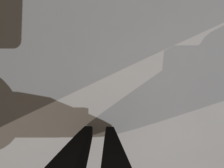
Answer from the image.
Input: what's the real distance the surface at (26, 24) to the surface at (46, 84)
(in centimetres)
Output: 4.0 cm
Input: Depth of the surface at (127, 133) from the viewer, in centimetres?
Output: 11.0 cm
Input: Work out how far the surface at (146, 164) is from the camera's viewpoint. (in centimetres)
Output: 11.8 cm
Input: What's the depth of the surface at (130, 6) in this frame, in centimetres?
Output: 8.7 cm
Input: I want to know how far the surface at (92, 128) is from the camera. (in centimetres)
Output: 10.6 cm
